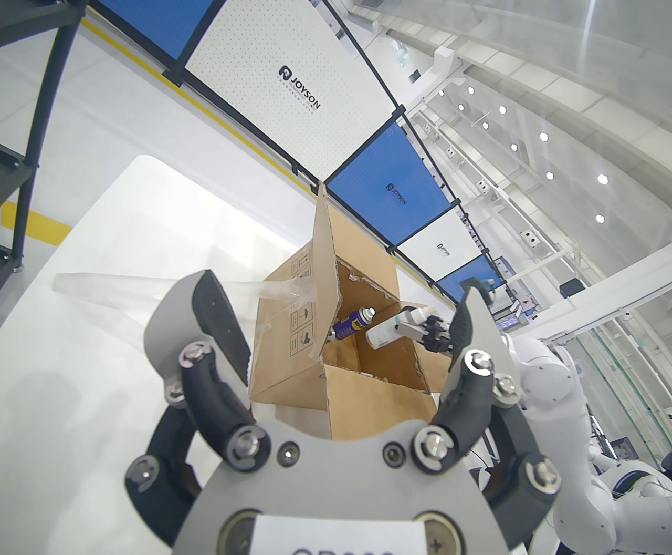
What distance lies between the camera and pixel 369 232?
3.37 metres

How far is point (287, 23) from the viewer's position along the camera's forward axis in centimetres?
171.4

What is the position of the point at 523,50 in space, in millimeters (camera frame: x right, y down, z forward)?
(3397, -4225, 4206)

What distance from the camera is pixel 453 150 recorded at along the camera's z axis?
238.86 inches

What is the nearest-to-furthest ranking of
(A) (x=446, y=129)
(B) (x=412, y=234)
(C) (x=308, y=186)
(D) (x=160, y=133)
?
(D) (x=160, y=133), (C) (x=308, y=186), (B) (x=412, y=234), (A) (x=446, y=129)

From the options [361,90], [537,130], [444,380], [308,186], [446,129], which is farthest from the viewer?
[446,129]

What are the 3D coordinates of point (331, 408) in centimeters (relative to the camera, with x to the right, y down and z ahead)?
(-0.9, 14.8, 28.2)

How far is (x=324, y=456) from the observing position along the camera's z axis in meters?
0.06

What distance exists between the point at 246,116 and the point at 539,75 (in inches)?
217.77

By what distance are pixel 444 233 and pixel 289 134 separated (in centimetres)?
249.0

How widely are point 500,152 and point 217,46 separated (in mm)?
6594

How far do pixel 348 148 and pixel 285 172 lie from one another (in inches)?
26.56

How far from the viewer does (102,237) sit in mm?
343

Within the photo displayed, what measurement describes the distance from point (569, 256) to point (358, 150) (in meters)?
5.36

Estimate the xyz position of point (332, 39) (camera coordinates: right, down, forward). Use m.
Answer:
(-0.063, -1.825, 1.827)

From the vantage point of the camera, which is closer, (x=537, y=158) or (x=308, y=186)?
(x=308, y=186)

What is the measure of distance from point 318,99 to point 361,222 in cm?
145.3

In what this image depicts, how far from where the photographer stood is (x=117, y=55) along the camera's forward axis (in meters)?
1.52

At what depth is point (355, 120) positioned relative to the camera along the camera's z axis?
91.13 inches

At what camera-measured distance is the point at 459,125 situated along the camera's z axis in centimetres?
624.7

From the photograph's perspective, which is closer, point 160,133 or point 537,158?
point 160,133

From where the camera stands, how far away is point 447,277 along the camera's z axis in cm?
436.6

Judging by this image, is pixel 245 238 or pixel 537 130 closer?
pixel 245 238
